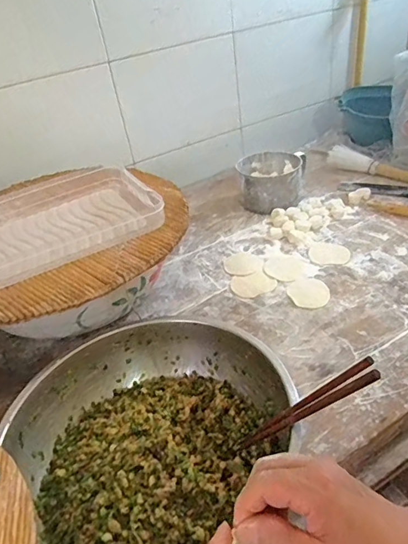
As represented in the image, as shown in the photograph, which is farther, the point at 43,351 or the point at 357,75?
the point at 357,75

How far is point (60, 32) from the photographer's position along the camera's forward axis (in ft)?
2.943

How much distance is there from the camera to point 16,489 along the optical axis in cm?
40.1

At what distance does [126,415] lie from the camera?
0.542m

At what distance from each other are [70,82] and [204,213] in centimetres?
40.1

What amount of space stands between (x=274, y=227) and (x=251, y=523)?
0.643m

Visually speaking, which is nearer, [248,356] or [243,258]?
[248,356]

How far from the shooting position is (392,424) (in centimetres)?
54.0

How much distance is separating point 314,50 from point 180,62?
402 millimetres

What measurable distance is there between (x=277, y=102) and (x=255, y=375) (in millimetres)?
925

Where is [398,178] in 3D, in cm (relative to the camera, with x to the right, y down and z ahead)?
(43.9, -21.2, 97.1)

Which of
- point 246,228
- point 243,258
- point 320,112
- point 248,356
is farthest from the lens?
point 320,112

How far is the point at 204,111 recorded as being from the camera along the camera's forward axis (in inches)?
46.30

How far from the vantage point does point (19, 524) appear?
377mm

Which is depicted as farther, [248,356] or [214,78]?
[214,78]

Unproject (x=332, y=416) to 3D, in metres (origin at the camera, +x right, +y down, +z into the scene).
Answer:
(0.161, 0.180, 0.552)

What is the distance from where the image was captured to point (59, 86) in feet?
3.093

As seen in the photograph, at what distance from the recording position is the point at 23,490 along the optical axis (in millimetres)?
400

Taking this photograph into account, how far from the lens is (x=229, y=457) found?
49.3 centimetres

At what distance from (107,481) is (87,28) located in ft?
2.819

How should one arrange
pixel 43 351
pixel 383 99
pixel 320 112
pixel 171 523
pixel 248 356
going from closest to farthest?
pixel 171 523, pixel 248 356, pixel 43 351, pixel 383 99, pixel 320 112

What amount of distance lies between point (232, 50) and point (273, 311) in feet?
2.389

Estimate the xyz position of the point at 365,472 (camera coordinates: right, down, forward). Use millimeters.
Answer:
(205, 254, 565)
